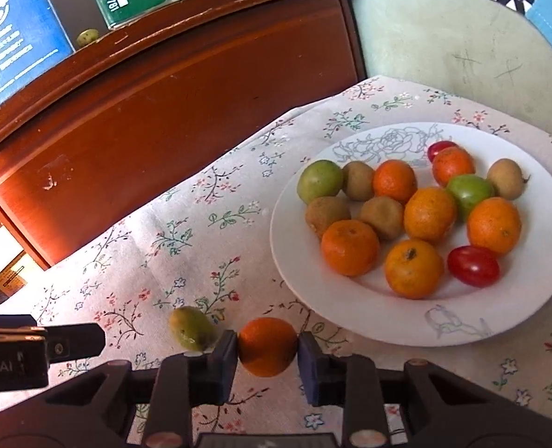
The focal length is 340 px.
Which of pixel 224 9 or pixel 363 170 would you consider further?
pixel 224 9

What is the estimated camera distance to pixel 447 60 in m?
0.294

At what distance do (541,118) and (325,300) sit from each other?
0.254 metres

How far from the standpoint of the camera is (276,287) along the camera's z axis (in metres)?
0.214

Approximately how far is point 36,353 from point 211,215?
205 mm

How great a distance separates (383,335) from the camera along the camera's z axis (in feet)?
0.496

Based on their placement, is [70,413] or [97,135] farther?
[97,135]

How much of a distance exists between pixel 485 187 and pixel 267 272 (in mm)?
149

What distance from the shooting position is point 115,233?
1.031ft

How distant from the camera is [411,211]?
0.604 feet

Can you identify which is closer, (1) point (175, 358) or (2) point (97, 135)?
(1) point (175, 358)

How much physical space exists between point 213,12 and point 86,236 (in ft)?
0.851

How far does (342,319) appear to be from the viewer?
0.166 metres

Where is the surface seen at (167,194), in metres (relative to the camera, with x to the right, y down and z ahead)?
(-0.107, -0.030, 0.331)

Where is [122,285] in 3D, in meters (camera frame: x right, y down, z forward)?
(-0.124, 0.048, 0.257)

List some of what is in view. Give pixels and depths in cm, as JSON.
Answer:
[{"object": "held orange", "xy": [268, 347], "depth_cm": 12.3}, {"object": "white plate", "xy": [539, 280], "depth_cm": 14.1}]

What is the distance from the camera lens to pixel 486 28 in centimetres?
22.9

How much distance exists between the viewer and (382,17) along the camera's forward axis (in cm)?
33.3
